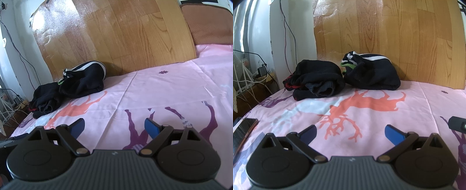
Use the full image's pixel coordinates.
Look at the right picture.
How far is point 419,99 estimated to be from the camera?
263mm

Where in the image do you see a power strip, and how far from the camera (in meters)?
(262, 71), 0.431 meters

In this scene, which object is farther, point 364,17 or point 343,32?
point 343,32

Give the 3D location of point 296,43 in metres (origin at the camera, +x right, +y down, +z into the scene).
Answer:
(-0.310, -0.321, 0.481)

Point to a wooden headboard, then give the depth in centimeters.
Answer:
[393,36], 36.4 centimeters

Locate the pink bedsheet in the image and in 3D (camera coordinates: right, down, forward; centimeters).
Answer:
[378, 131], at (4.6, 5.2, 17.8)

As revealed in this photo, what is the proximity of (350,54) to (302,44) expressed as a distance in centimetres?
31.6

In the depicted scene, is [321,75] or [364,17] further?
[364,17]

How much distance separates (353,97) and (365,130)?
0.120m

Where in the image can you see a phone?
[243, 131]

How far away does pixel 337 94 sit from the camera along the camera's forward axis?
1.006ft

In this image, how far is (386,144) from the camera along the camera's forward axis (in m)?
0.152

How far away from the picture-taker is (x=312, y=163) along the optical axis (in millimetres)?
60

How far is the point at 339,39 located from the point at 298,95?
0.322 meters

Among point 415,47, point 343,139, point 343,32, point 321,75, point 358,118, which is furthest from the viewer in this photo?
point 343,32

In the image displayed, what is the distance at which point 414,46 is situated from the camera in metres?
0.349

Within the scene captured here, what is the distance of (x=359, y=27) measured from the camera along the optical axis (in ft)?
1.263

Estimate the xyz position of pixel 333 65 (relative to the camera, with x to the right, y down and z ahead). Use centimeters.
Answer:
(-6.2, -11.6, 34.4)

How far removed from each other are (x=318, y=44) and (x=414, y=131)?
524 mm

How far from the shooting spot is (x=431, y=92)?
0.988ft

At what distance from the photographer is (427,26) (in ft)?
0.925
